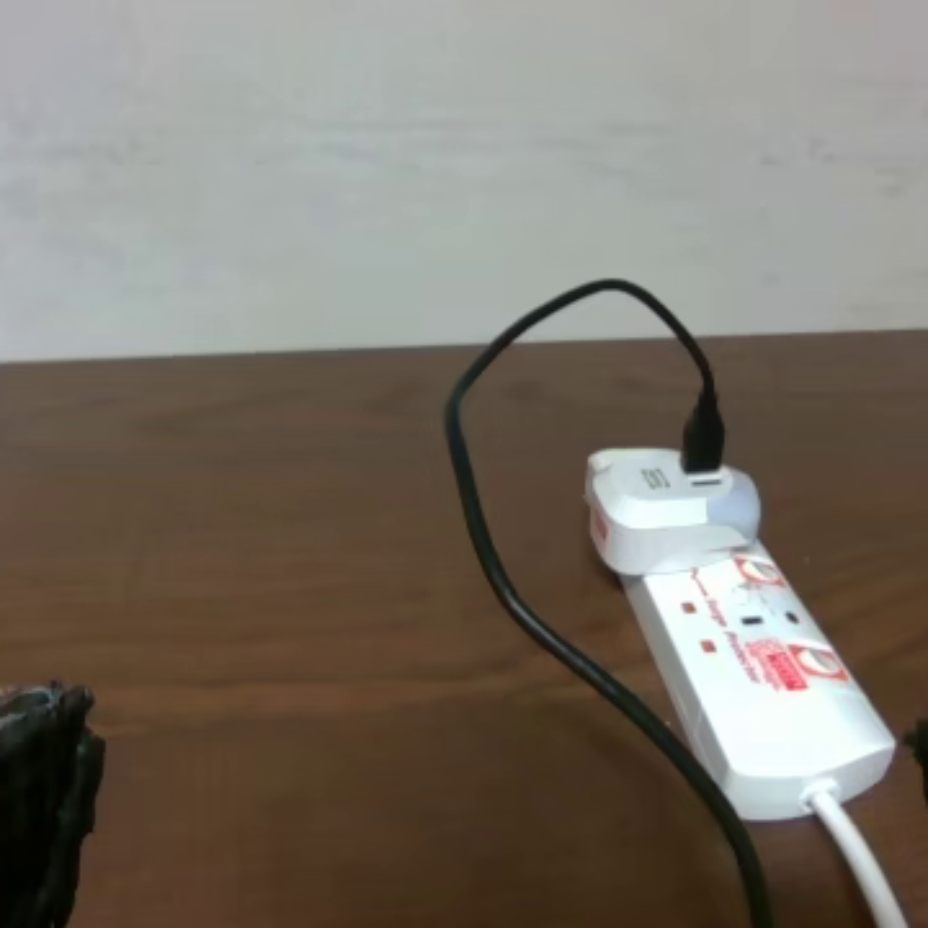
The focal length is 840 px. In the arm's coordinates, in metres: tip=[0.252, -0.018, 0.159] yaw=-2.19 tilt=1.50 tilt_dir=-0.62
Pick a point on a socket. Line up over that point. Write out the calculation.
Socket: pixel (759, 671)
Where the gripper would land: below the picture
Offset right in the picture ~ 0.092 m
Offset up in the picture ~ 0.160 m
Picture right, in the arm's axes = (cos(yaw), sin(yaw)) = (cos(-2.19), sin(-2.19)) = (-0.580, -0.814)
Picture up, in the arm's axes = (-sin(yaw), cos(yaw)) = (0.814, -0.580)
Move = offset right * picture right + offset up * picture up = 0.092 * (-0.580, -0.814) + 0.160 * (0.814, -0.580) = (0.077, -0.168) m
New position = tip + move = (0.252, -0.018) + (0.077, -0.168) = (0.329, -0.186) m
Distance to move = sqrt(0.077**2 + (-0.168)**2) = 0.185 m
Already lined up (within 0.02 m)? 0.185 >= 0.02, so no
